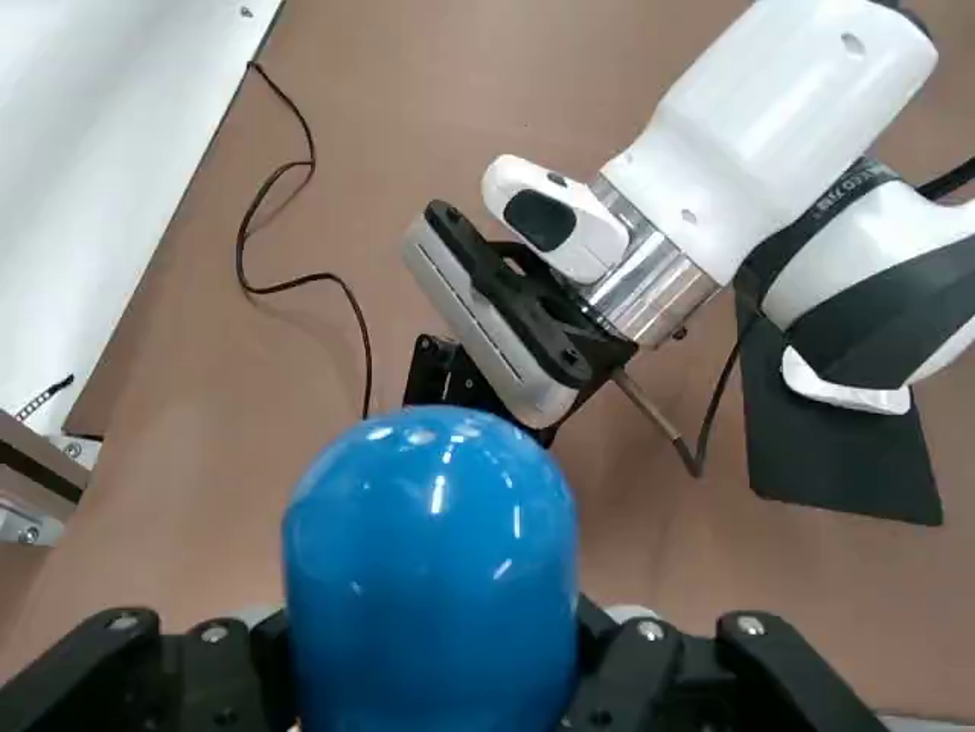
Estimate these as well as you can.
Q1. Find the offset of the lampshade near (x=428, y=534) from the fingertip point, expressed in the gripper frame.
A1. The displacement from the fingertips to the lampshade near (x=428, y=534) in the end-effector frame is 0 millimeters left, 34 millimeters up and 62 millimeters back.

